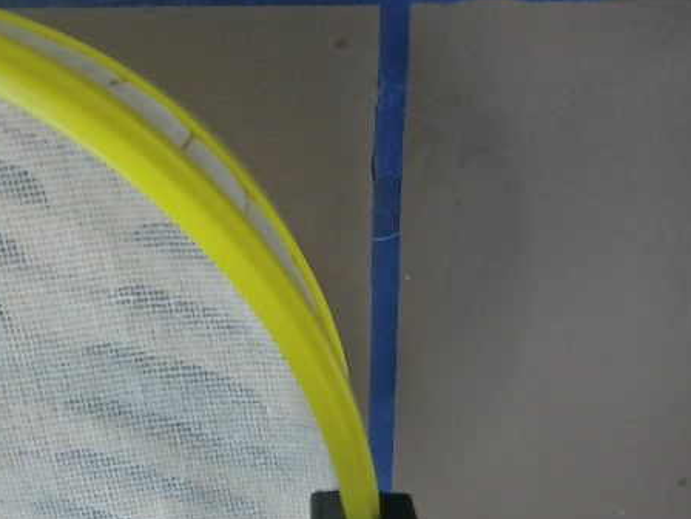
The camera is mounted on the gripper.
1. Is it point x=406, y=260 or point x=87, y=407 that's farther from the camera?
point x=406, y=260
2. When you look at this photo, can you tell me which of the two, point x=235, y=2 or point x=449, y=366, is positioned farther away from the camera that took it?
point x=449, y=366
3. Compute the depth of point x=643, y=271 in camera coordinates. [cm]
27.0
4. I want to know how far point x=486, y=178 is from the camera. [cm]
25.7
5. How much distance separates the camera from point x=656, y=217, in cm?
26.5
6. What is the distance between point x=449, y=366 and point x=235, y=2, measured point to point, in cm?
15.0
